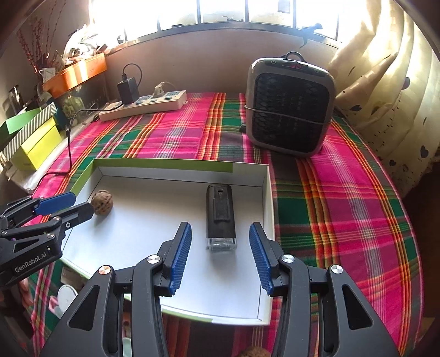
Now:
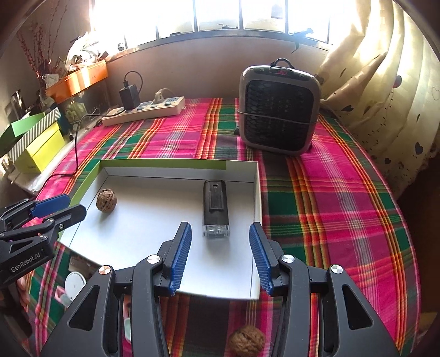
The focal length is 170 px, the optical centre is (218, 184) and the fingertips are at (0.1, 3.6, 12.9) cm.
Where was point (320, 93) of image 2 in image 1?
[335, 90]
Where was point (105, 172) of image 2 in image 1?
[99, 172]
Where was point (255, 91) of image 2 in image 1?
[266, 85]
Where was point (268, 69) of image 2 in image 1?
[281, 61]
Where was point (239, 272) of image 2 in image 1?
[247, 291]
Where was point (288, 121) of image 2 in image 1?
[300, 120]
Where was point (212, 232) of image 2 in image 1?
[216, 246]
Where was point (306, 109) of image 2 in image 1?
[320, 107]
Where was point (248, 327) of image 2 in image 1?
[255, 349]
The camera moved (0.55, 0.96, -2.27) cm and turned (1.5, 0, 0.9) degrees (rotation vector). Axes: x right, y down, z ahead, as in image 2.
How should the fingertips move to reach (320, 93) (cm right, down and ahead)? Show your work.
In image 1: (335, 90)
Lens distortion: too large to triangulate
Estimated depth ≈ 17.2 cm
Right of the camera ≈ 13.6 cm
Down from the camera ≈ -12.2 cm
From the fingertips = (right, down, depth) − fingertips = (13.6, -12.2, 17.2) − (0.1, 3.6, 12.9) = (13.5, -15.8, 4.3) cm
Between the fingers? no
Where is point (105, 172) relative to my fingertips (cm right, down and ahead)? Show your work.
In image 1: (99, 172)
Lens distortion: too large to triangulate
Estimated depth ≈ 23.5 cm
Right of the camera ≈ -18.7 cm
Down from the camera ≈ -2.0 cm
From the fingertips = (right, down, depth) − fingertips = (-18.7, -2.0, 23.5) − (0.1, 3.6, 12.9) = (-18.8, -5.6, 10.6) cm
Between the fingers? no
